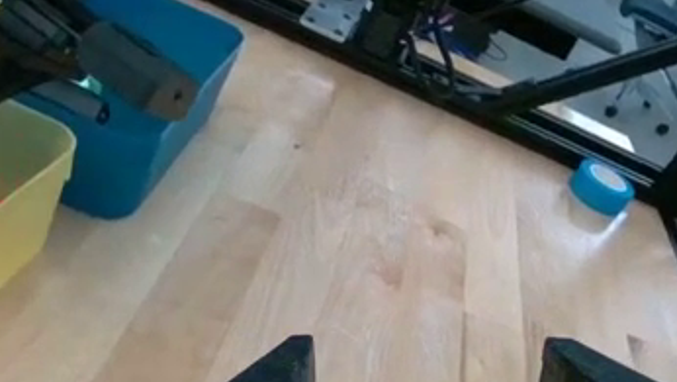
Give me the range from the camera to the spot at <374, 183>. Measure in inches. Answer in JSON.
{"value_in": 20.3}
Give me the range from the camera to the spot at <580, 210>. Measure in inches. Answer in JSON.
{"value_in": 24.1}
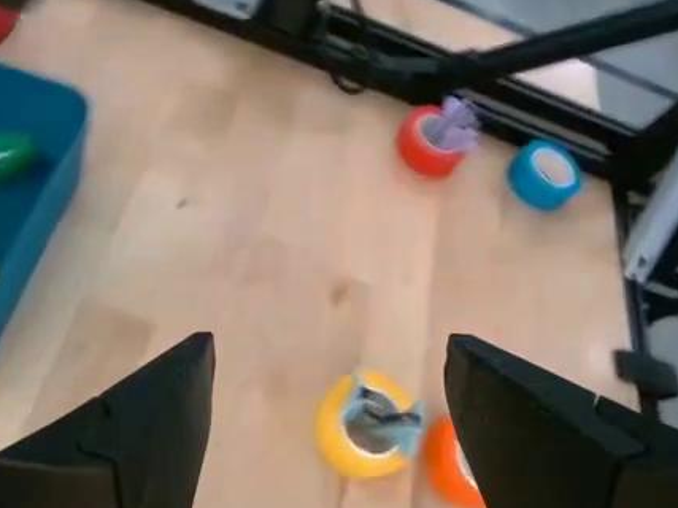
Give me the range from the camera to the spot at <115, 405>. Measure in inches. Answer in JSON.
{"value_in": 2.7}
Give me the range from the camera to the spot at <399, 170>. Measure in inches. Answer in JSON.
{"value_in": 17.9}
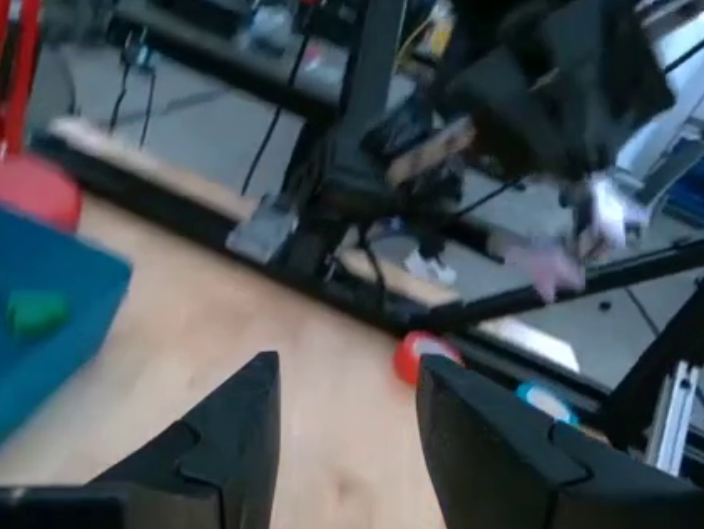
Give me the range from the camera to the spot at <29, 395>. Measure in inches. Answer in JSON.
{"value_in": 11.2}
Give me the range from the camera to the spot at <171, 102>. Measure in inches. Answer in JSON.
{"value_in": 135.3}
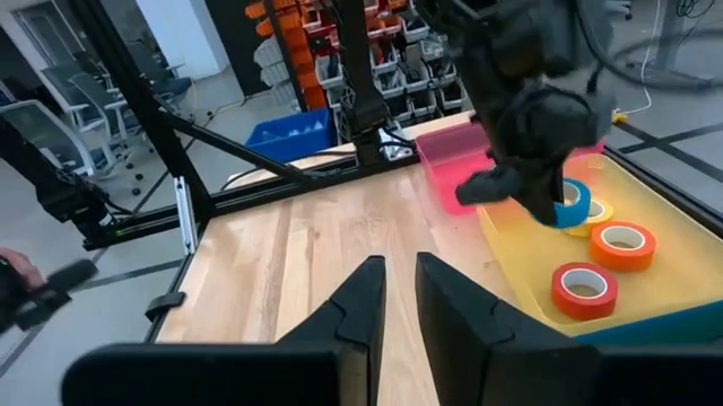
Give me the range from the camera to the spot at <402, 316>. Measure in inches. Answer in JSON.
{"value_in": 17.4}
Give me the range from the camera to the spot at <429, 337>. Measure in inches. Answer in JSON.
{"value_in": 3.5}
